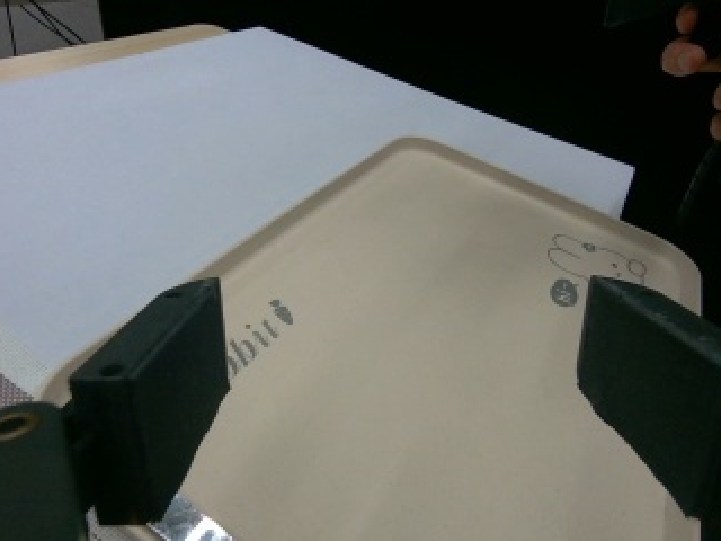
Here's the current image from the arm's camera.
What distance separates the spot at pixel x=481, y=273 from the camera? A rough figure will do. 34 centimeters
Give the pixel coordinates of any tray. x=429, y=361
